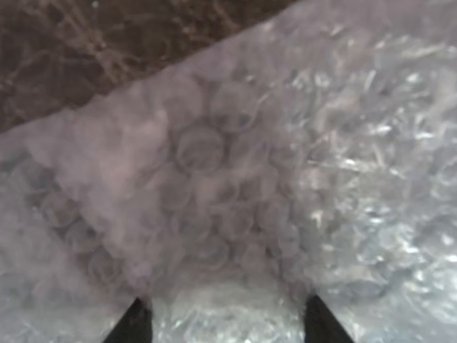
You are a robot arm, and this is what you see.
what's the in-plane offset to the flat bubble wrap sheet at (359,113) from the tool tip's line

Right 0.030 m and up 0.064 m

